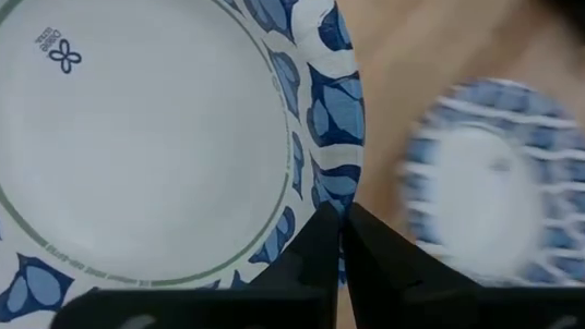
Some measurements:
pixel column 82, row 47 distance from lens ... 15 cm
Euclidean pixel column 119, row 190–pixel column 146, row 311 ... 14 cm
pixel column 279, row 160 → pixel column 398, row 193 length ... 17 cm
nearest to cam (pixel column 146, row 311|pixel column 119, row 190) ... pixel column 146, row 311
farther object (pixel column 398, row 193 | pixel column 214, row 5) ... pixel column 398, row 193
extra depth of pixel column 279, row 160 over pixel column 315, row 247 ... 8 cm
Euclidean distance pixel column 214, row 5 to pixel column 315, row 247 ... 12 cm
